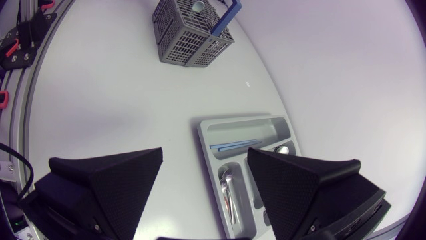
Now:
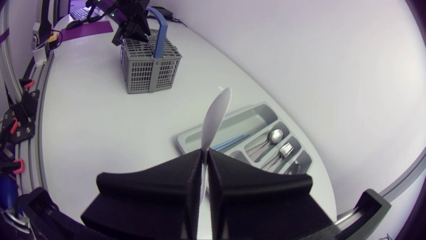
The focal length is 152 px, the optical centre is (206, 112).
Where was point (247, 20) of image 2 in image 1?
[294, 30]
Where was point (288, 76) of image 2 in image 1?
[310, 100]
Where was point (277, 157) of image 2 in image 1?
hidden
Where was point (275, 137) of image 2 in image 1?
[281, 153]
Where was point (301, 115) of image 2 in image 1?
[306, 140]
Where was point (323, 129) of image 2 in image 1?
hidden
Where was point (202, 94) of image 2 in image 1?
[230, 83]
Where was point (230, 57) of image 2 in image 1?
[262, 57]
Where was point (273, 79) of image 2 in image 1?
[294, 96]
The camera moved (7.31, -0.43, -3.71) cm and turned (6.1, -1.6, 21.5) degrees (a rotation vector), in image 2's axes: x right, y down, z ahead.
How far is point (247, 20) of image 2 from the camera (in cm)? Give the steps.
Same point in image 1: (294, 30)
Lens distortion: too large to triangulate
Depth ≈ 66.7 cm
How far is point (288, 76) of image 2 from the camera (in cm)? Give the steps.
Same point in image 1: (310, 100)
Lens distortion: too large to triangulate
Depth ≈ 61.4 cm
